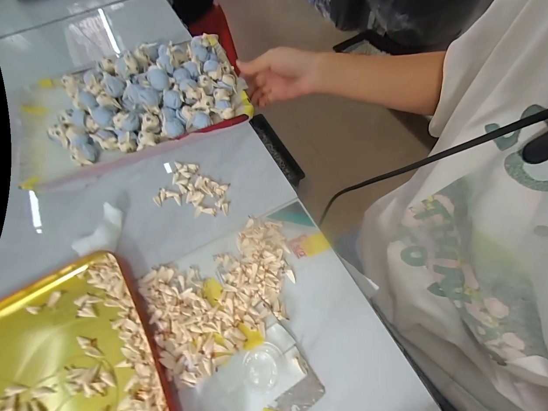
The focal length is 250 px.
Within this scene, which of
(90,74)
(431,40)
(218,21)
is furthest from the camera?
(431,40)

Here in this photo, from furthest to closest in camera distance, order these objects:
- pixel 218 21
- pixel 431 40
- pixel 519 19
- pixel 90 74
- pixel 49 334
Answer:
pixel 431 40 → pixel 218 21 → pixel 90 74 → pixel 49 334 → pixel 519 19

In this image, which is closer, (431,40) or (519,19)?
(519,19)

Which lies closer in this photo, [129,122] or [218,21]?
[129,122]

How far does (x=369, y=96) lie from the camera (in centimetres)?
35.6

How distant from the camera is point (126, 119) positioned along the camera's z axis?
12.24 inches

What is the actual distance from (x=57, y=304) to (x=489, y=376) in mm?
460

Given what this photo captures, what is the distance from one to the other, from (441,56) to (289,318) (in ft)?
1.222

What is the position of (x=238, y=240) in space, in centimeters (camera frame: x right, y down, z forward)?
(-3.9, 3.8, 27.2)

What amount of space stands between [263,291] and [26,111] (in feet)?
1.398

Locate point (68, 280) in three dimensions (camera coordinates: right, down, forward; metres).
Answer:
(-0.214, 0.078, 0.261)

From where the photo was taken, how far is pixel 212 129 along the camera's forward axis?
0.333 m

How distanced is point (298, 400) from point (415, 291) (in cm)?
18.6

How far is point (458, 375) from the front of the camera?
0.952 feet

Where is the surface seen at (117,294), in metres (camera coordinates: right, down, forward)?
(-0.155, 0.088, 0.249)

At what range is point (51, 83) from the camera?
0.392 meters

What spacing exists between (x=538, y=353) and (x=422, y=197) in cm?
16.2

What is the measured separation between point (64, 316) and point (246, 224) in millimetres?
199

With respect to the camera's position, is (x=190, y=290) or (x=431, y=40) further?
(x=431, y=40)

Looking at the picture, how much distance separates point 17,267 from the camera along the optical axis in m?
0.278

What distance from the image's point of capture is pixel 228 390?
0.696 ft

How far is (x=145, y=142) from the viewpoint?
0.315 meters

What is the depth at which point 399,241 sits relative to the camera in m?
0.320
